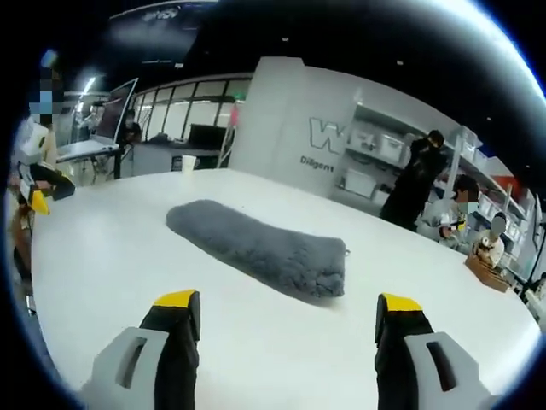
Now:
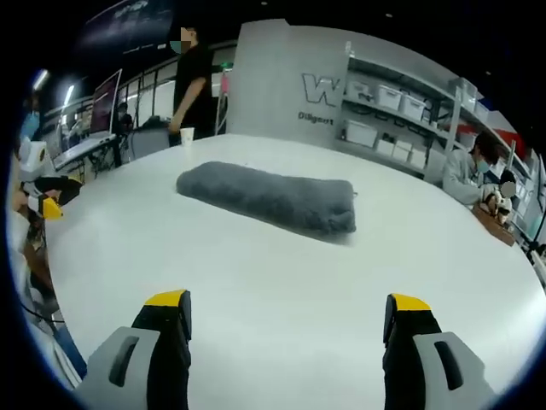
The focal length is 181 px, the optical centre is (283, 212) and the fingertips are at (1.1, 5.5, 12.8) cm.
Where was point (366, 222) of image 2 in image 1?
[355, 283]
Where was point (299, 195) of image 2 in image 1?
[288, 250]
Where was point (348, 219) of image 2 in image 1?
[335, 284]
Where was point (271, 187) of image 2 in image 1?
[261, 238]
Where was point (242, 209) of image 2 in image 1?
[228, 258]
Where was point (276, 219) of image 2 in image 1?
[262, 275]
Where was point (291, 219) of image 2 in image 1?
[277, 276]
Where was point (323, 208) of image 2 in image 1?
[312, 268]
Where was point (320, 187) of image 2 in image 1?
[311, 244]
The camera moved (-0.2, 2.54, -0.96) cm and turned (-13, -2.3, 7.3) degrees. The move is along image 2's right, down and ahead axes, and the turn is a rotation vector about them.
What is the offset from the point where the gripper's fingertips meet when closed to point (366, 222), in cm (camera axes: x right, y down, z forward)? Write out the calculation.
Same point in image 1: (355, 283)
Lens distortion: too large to triangulate
Estimated depth ≈ 34.2 cm
Right of the camera ≈ 17.0 cm
Down from the camera ≈ 2.0 cm
Offset = (right, down, depth) − fingertips = (17.0, 2.0, 34.2) − (1.1, 5.5, 12.8) = (15.9, -3.5, 21.4) cm
Is that point where the fingertips would close? no
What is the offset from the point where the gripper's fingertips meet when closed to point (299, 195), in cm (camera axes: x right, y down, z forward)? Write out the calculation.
Same point in image 1: (288, 250)
Lens distortion: too large to triangulate
Estimated depth ≈ 32.4 cm
Right of the camera ≈ 2.8 cm
Down from the camera ≈ -3.2 cm
Offset = (right, down, depth) − fingertips = (2.8, -3.2, 32.4) − (1.1, 5.5, 12.8) = (1.7, -8.7, 19.6) cm
Is that point where the fingertips would close? no
